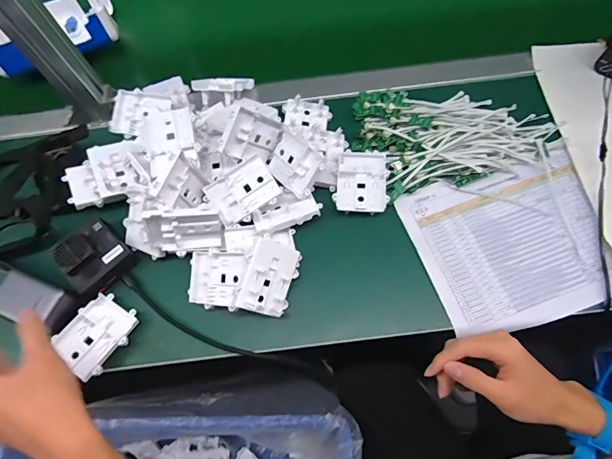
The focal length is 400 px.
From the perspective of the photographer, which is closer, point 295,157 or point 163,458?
point 295,157

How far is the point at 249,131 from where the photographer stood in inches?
19.31

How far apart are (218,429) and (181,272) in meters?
0.27

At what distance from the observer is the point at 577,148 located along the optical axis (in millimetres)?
506

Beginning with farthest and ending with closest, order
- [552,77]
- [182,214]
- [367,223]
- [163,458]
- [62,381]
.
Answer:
[163,458]
[552,77]
[367,223]
[182,214]
[62,381]

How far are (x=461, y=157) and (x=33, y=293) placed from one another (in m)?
0.53

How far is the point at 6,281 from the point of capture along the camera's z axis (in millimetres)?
463

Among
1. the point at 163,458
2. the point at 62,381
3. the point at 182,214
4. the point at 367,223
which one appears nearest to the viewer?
the point at 62,381

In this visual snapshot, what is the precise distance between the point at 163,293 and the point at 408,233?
0.31m

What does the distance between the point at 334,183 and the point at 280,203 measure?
7.4 cm

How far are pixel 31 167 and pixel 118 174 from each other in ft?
0.47

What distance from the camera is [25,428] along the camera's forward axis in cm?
31.5

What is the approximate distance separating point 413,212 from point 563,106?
261 millimetres

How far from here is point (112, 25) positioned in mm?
602

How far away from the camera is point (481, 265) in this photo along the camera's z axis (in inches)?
18.72

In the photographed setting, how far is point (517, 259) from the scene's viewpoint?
1.554 feet

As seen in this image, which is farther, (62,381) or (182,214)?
(182,214)

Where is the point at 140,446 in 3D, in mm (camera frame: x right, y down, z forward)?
(-321, 424, 786)

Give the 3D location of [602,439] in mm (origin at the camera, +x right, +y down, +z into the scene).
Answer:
(276, 195, 361)

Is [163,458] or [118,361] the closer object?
[118,361]

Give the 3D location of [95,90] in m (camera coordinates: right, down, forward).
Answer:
(-0.283, -0.187, 0.543)

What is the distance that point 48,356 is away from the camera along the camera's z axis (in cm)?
34.5

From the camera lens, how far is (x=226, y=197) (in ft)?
1.63
